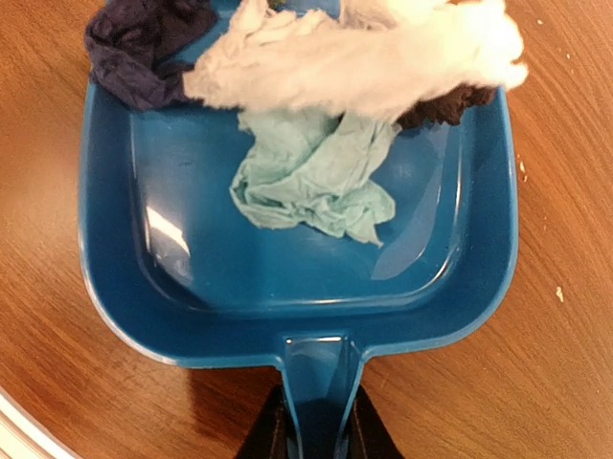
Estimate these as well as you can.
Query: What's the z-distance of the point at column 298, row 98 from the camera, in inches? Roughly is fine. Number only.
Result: 3
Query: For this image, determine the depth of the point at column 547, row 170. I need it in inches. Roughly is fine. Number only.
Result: 4
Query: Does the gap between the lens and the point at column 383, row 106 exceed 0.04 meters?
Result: Yep
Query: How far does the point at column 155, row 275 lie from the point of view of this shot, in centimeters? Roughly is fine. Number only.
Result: 9
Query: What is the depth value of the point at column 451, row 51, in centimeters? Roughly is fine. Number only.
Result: 7
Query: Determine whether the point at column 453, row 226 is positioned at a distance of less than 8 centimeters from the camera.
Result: Nope
